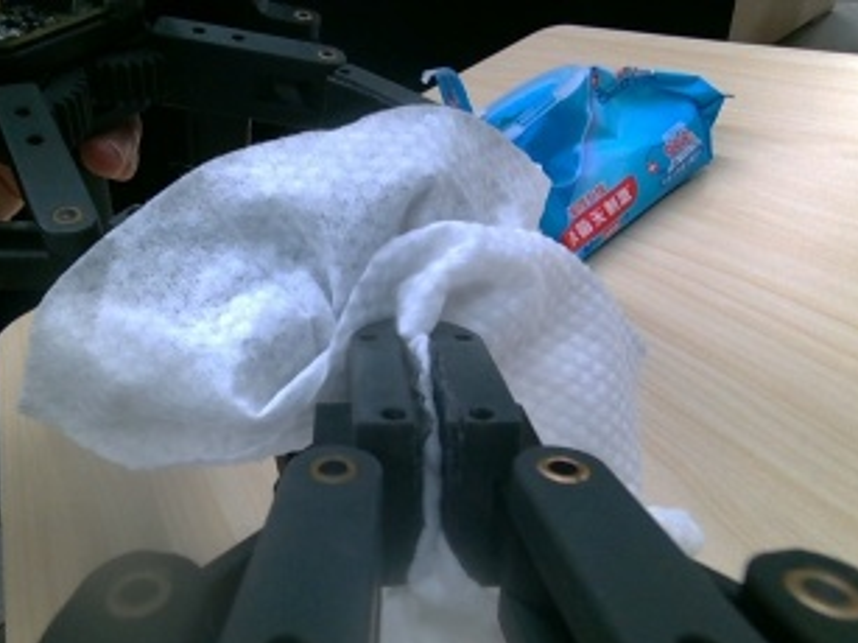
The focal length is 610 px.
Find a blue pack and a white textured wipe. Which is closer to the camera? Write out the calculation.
Blue pack: at (610, 127), depth ~ 33.2 cm
White textured wipe: at (347, 227), depth ~ 10.9 cm
Depths: 10.9 < 33.2
Answer: white textured wipe
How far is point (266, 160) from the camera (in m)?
0.110
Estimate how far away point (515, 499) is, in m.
0.069
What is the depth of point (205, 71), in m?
0.156
